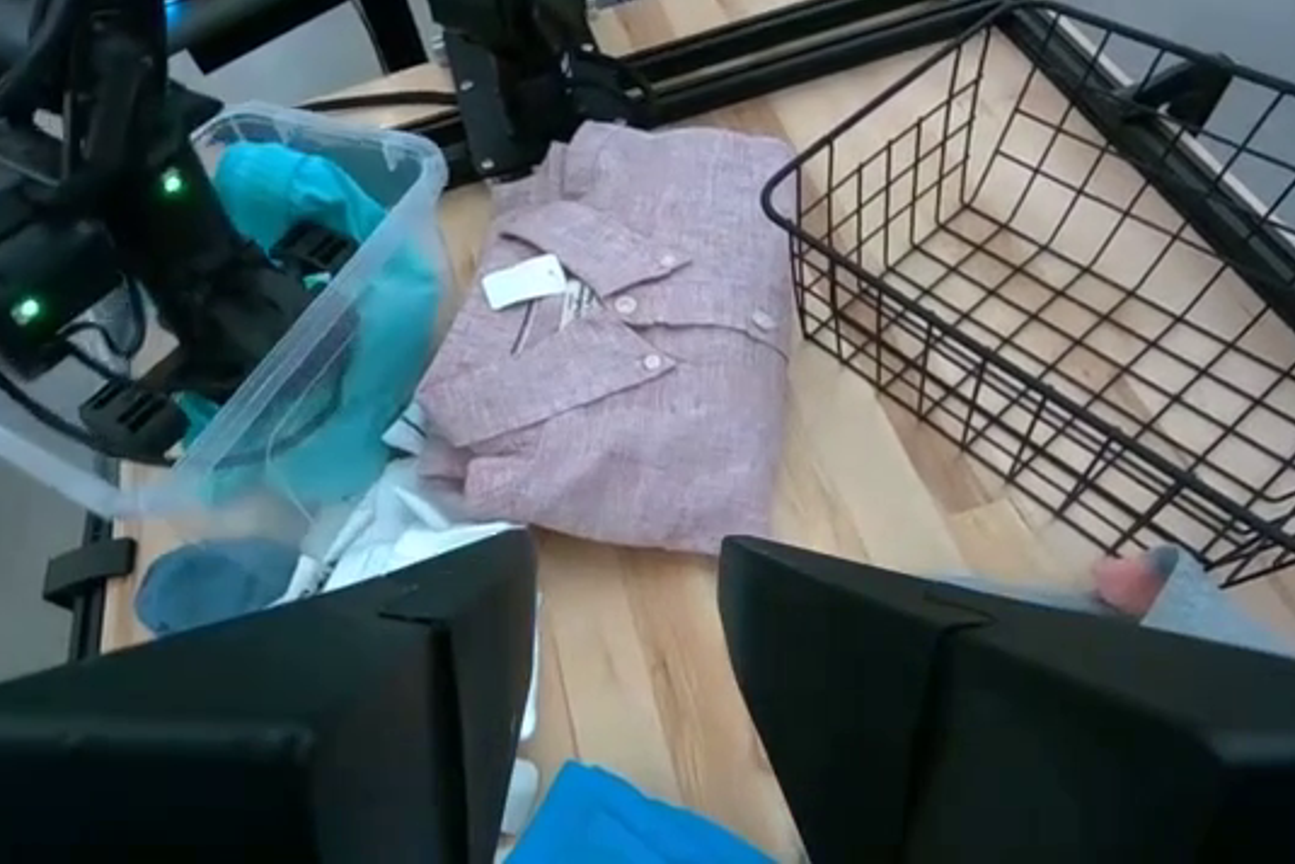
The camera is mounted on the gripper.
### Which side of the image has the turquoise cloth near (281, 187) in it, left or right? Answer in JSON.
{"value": "left"}

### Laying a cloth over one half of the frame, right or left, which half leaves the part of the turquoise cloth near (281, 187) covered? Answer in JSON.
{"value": "left"}

